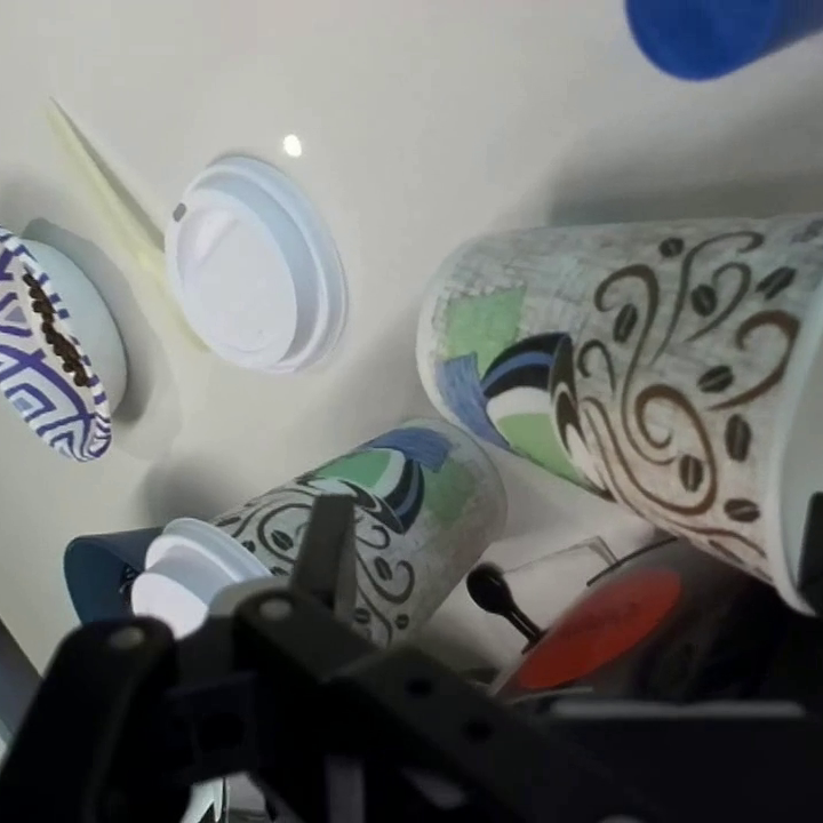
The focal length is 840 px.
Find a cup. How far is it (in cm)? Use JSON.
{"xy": [709, 361], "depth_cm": 15.9}
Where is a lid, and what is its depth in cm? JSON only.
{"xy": [256, 278], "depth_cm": 33.8}
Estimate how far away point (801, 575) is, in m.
0.161
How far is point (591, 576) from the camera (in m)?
0.324
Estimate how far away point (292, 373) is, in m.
0.391
